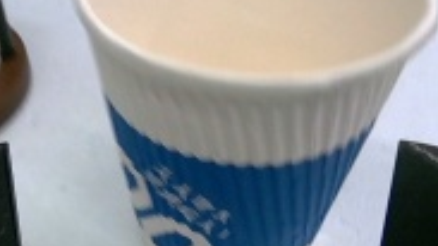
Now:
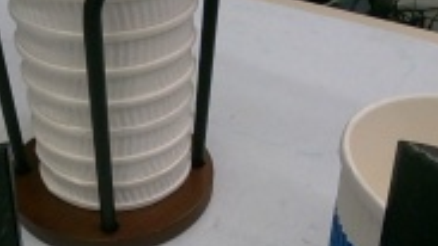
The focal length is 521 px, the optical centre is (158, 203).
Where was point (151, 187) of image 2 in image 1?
out of view
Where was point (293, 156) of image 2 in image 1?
hidden
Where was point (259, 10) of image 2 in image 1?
out of view
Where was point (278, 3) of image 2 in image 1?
out of view
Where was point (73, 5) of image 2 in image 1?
out of view
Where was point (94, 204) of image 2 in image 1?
out of view
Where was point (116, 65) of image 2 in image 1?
out of view
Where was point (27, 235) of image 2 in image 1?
out of view
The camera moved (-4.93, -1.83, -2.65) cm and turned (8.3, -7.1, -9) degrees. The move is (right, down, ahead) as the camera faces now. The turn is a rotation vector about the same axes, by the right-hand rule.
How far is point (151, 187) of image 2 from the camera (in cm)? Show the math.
Match in image 1: out of view, so can't triangulate
Estimated depth ≈ 24.2 cm
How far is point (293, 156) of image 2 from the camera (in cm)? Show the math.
Match in image 1: hidden, so can't triangulate
Estimated depth ≈ 29.4 cm
